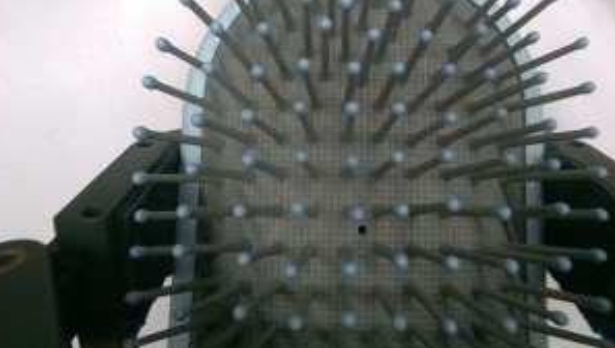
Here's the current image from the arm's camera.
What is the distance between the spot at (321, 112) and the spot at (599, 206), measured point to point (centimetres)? 5.1 centimeters
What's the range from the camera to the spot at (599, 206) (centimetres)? 7.5 centimeters
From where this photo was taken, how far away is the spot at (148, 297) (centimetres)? 7.6 centimeters
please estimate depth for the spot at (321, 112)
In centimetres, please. 8.9 centimeters
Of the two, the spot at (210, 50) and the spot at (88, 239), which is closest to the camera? The spot at (88, 239)
